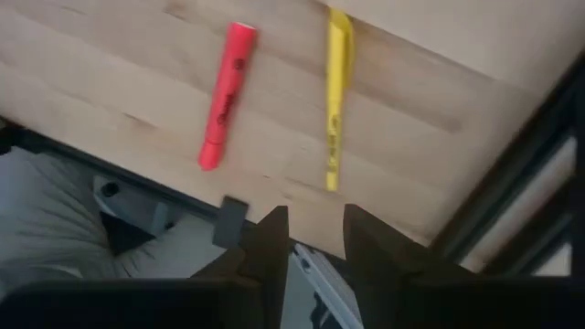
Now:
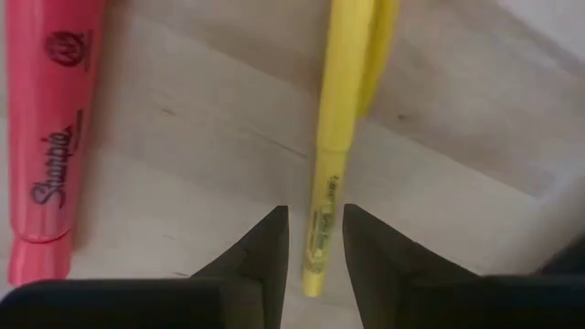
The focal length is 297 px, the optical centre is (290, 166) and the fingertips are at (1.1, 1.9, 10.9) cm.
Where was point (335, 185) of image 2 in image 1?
[335, 120]
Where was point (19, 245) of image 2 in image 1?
[206, 146]
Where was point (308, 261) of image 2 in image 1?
[327, 165]
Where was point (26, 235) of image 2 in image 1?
[211, 140]
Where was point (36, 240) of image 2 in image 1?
[214, 142]
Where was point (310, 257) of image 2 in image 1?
[328, 162]
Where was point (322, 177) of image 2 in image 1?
[329, 116]
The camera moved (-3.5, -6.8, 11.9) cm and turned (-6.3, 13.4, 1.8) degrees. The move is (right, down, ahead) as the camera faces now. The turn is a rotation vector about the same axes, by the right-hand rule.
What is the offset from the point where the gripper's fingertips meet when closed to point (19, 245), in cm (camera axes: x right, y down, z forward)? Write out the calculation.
In image 1: (206, 146)
Lens distortion: small
Corrected for the turn = (206, 146) rotated by (6.3, -13.4, -1.8) degrees = (121, 113)
Disparity in y = 113 - 245 = -132 px
Pixels from centre = 113 - 166 = -53 px
Depth = (focal length * move down - pixels from centre * move ahead) / disparity = (297 * (-6.8) - (-53) * 11.9) / (-132) = (-2019.6 - (-630.7)) / (-132) = -1388.9 / (-132) = 10.5 cm
Right of the camera = (x - centre x) * depth / focal length = (19 - 290) * 10.5 / 297 = -9.6 cm
Down from the camera = (y - centre y) * depth / focal length = (245 - 166) * 10.5 / 297 = 2.8 cm
From the fingertips = (right, down, depth) - fingertips = (-9.6, 2.8, 10.5) - (1.1, 1.9, 10.9) = (-10.7, 0.9, -0.4) cm
Is that point where the fingertips would close? no
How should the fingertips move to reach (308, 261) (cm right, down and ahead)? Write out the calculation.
In image 1: (327, 165)
Lens distortion: small
Corrected for the turn = (327, 165) rotated by (6.3, -13.4, -1.8) degrees = (257, 132)
Disparity in y = 132 - 261 = -129 px
Pixels from centre = 132 - 166 = -34 px
Depth = (focal length * move down - pixels from centre * move ahead) / disparity = (297 * (-6.8) - (-34) * 11.9) / (-129) = (-2019.6 - (-404.6)) / (-129) = -1615 / (-129) = 12.5 cm
Right of the camera = (x - centre x) * depth / focal length = (308 - 290) * 12.5 / 297 = 0.8 cm
Down from the camera = (y - centre y) * depth / focal length = (261 - 166) * 12.5 / 297 = 4.0 cm
From the fingertips = (right, down, depth) - fingertips = (0.8, 4.0, 12.5) - (1.1, 1.9, 10.9) = (-0.3, 2.1, 1.6) cm
Is that point where the fingertips would close? no
